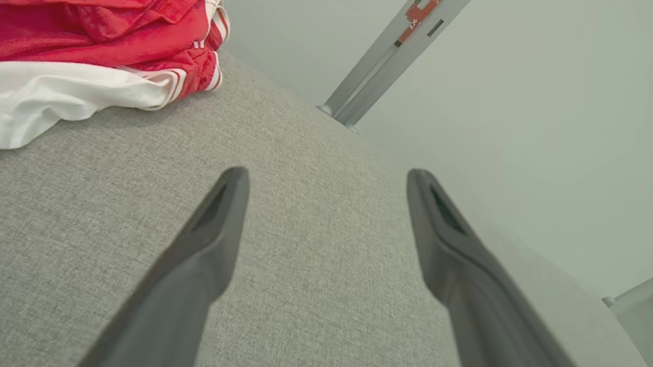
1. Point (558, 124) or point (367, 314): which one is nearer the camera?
Point (367, 314)
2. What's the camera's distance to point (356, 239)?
32.4 centimetres
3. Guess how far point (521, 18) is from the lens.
66.4 centimetres
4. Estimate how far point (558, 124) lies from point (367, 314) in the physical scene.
70.7 centimetres
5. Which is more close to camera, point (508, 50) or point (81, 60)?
Point (81, 60)
